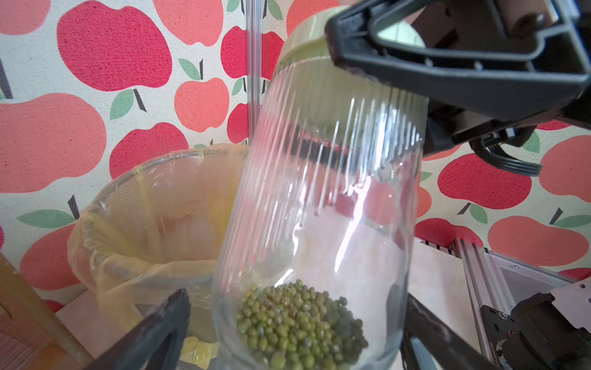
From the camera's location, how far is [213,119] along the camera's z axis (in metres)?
0.63

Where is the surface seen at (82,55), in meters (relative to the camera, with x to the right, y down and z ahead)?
(-0.349, -0.197, 0.343)

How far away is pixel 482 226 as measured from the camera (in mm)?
591

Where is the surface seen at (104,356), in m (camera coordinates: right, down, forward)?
(-0.054, 0.047, 0.059)

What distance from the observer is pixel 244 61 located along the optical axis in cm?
67.2

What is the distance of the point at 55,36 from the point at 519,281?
1059 mm

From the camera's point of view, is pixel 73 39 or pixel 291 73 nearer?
pixel 291 73

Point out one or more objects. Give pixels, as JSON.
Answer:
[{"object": "wide jar", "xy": [319, 208]}, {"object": "yellow liner", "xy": [106, 243]}, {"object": "mung beans", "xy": [301, 323]}, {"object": "mesh bin", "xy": [141, 164]}]

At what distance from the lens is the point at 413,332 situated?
80mm

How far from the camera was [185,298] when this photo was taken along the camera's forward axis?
0.09 metres

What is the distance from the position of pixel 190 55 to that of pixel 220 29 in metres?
0.12

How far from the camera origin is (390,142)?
7.6 centimetres

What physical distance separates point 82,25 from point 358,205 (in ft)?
1.67

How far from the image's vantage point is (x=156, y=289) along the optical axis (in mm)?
157

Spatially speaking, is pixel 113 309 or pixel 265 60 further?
pixel 265 60

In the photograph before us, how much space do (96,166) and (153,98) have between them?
6.82 inches

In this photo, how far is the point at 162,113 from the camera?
0.49 metres

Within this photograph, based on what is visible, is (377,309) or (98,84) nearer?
(377,309)
